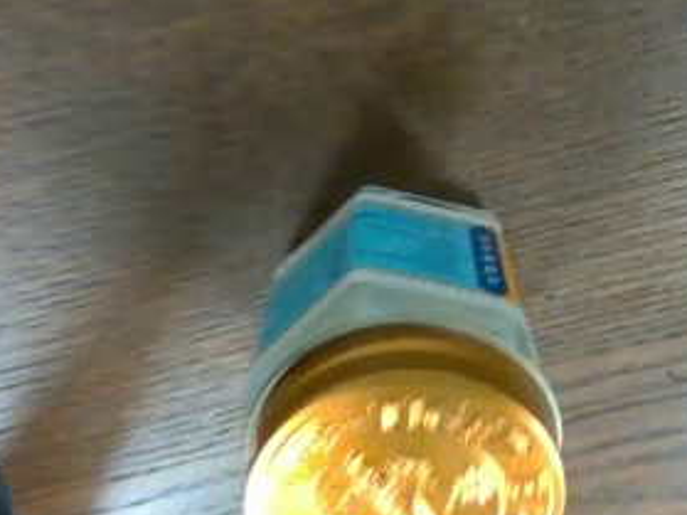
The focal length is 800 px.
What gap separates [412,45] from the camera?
12.4 centimetres

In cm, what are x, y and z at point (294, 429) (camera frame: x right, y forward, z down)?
(-0.5, 9.3, 1.9)

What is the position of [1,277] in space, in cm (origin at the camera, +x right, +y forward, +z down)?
(-6.2, 15.0, 0.3)

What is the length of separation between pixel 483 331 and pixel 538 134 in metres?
0.05

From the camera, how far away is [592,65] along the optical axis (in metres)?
0.12

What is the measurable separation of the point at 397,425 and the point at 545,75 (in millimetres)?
64

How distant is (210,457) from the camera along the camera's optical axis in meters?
0.17

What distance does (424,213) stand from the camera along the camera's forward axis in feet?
0.41

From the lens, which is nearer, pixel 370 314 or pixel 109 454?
pixel 370 314

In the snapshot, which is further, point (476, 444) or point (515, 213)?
point (515, 213)

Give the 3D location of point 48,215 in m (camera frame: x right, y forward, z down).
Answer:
(-0.051, 0.144, -0.007)

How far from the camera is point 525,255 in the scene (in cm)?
14.0

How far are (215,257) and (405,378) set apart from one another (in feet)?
0.21

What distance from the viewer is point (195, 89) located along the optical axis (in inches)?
5.16

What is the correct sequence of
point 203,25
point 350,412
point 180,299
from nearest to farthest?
1. point 350,412
2. point 203,25
3. point 180,299

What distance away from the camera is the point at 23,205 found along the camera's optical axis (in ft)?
0.47

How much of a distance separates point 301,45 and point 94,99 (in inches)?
1.40

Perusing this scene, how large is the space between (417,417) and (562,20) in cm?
6.7

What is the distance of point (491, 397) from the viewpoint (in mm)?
92

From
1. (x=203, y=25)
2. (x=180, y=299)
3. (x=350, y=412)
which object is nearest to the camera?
(x=350, y=412)

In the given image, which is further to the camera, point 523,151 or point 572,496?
point 572,496

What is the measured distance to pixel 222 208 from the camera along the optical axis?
14.0cm

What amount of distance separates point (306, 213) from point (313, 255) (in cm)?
1.4
